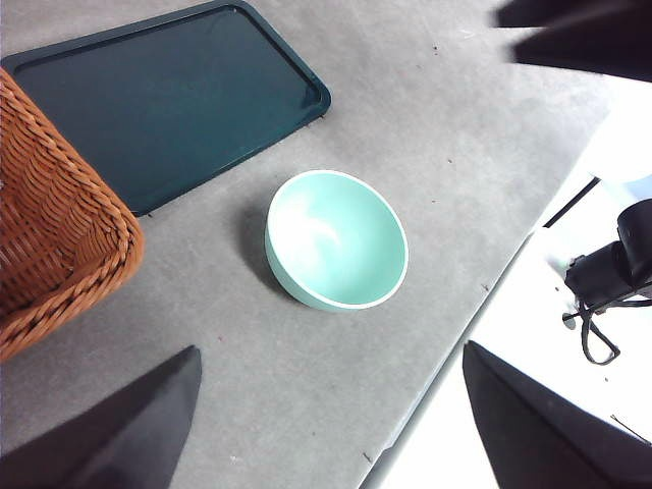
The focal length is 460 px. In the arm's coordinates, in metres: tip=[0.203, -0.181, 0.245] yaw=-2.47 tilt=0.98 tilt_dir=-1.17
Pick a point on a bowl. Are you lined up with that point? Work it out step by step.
Bowl: at (336, 238)
Going straight down, the gripper lands at: (209, 468)
Offset right in the picture: about 0.089 m
Offset up in the picture: about 0.195 m
Picture right, in the arm's axes = (cos(yaw), sin(yaw)) = (cos(-2.47), sin(-2.47)) = (-0.783, -0.622)
Picture up, in the arm's axes = (-sin(yaw), cos(yaw)) = (0.622, -0.783)
Move = offset right * picture right + offset up * picture up = 0.089 * (-0.783, -0.622) + 0.195 * (0.622, -0.783) = (0.052, -0.208) m
Goal = tip + move = (0.203, -0.181) + (0.052, -0.208) = (0.255, -0.389) m
Length of the move = sqrt(0.052^2 + (-0.208)^2) = 0.214 m
Lined up (within 0.02 m)? 0.214 >= 0.02, so no
